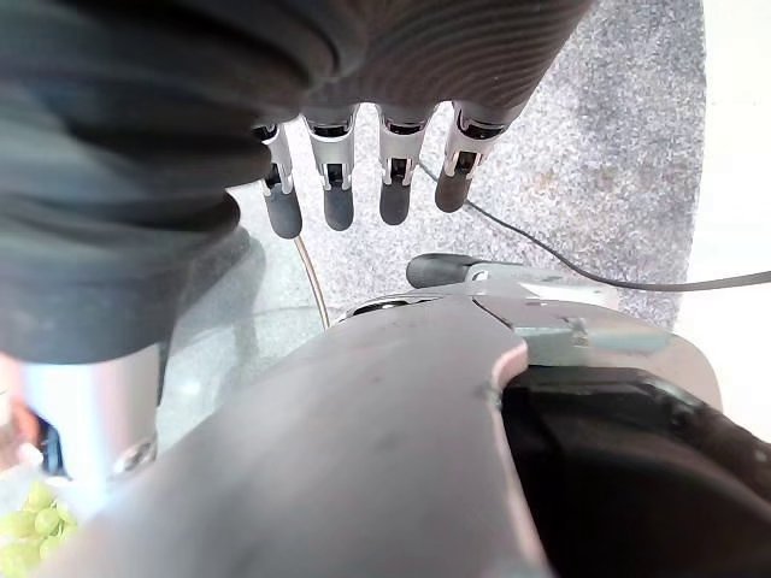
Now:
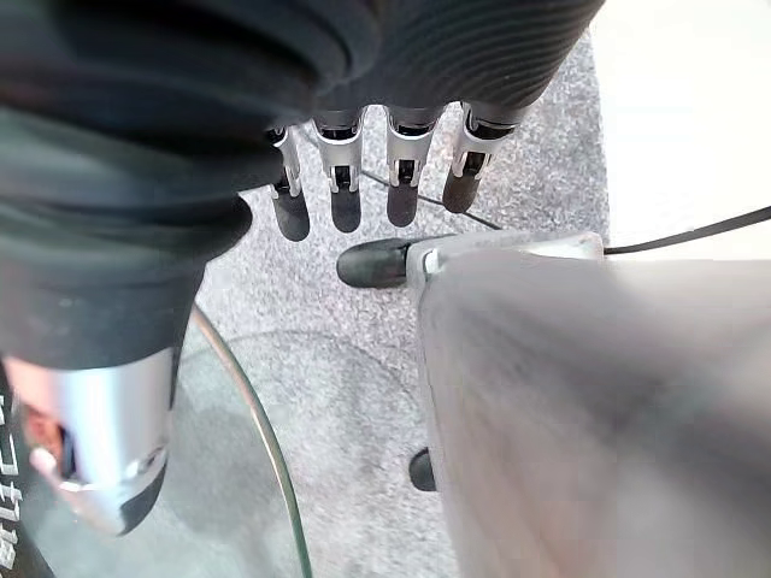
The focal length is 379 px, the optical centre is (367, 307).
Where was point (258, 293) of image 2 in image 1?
[335, 273]
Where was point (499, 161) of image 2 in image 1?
[584, 209]
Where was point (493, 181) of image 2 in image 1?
[573, 225]
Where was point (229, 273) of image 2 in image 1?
[316, 251]
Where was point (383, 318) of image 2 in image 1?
hidden
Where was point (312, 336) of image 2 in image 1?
hidden
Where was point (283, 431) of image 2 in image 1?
hidden
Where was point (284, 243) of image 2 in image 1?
[368, 237]
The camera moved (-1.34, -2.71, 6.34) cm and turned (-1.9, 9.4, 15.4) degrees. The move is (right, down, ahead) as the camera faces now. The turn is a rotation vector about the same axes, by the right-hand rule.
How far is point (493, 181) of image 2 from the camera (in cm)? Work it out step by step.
Match in image 1: (573, 225)
Lens distortion: small
With the camera's turn undone = (573, 225) rotated by (1.9, -9.4, -15.4) degrees = (472, 177)
Disparity in x = 472 - 493 = -21 px
Pixels from centre = 472 - 367 = 105 px
Depth = (focal length * move right - pixels from centre * move ahead) / disparity = (379 * (-1.34) - 105 * 6.34) / (-21) = (-507.86 - 665.7) / (-21) = -1173.56 / (-21) = 55.9 cm
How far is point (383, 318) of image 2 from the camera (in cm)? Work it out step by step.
Match in image 1: hidden, so can't triangulate
Depth ≈ 58.6 cm
